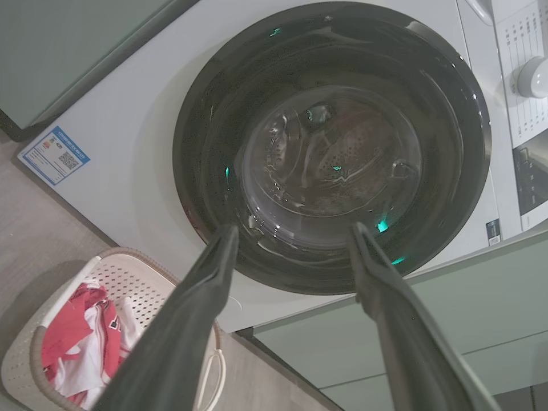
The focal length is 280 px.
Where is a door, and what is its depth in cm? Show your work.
Location: (209, 142)
Endpoints: (179, 196), (482, 99)
Size in the image = √((482 − 179)² + (196 − 99)²) = 318 px
Physical size ≈ 46.1 cm
Depth = focal length × physical size ÷ size in the image = 280 × 46.1 ÷ 318 = 40.6 cm
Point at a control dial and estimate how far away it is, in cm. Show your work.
Location: (537, 76)
Endpoints: (536, 98), (540, 56)
Size in the image = √((540 − 536)² + (98 − 56)²) = 42 px
Physical size ≈ 5.6 cm
Depth = focal length × physical size ÷ size in the image = 280 × 5.6 ÷ 42 = 37.3 cm
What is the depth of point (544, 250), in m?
0.572
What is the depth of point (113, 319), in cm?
46.4
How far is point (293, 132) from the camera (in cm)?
46.5
